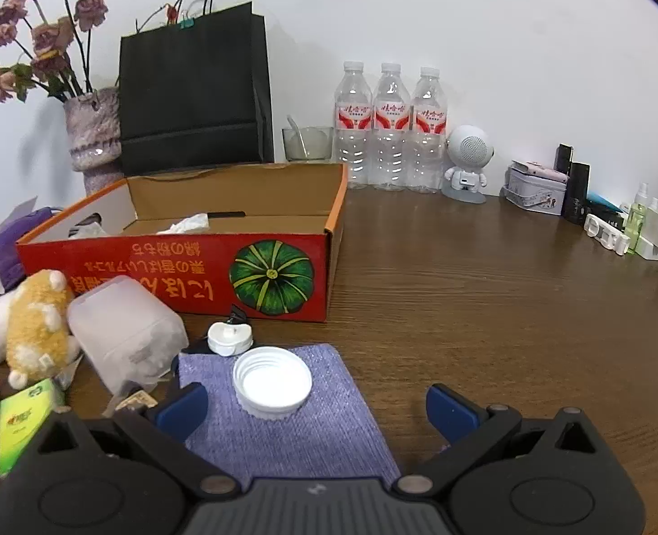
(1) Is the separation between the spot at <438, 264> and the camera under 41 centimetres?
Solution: yes
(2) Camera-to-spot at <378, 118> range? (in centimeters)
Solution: ~50.6 centimetres
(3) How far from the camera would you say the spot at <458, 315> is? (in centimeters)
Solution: ~25.2 centimetres
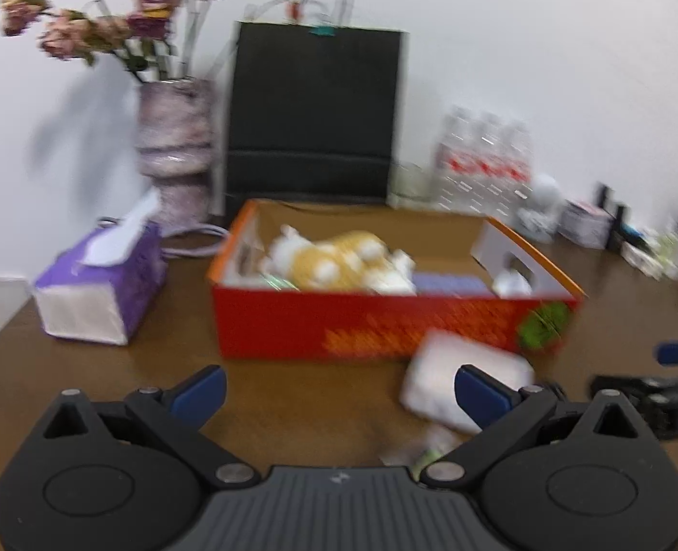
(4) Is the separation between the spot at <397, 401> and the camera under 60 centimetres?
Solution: yes
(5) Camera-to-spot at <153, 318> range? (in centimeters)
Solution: ~32.4 centimetres
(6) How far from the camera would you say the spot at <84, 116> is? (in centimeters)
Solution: ~51.8 centimetres
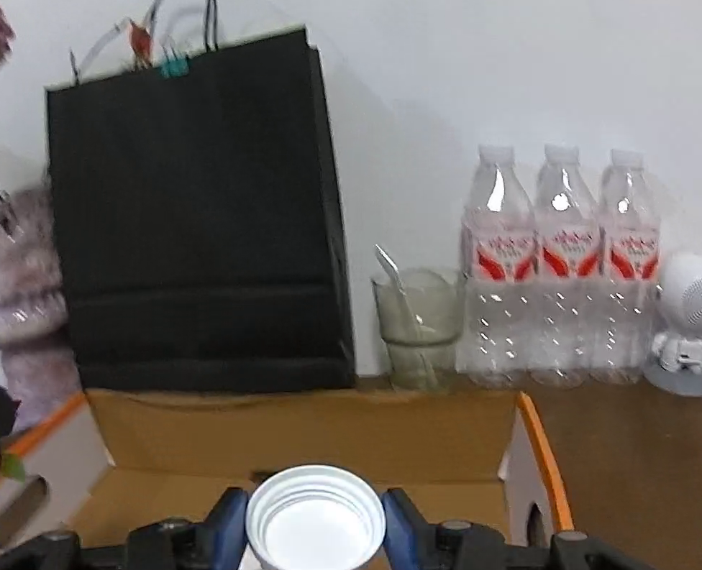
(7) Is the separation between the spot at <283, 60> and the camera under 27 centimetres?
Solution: no
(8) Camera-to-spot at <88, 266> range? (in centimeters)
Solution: ~43.4 centimetres
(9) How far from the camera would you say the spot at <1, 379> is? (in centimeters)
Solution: ~60.8 centimetres
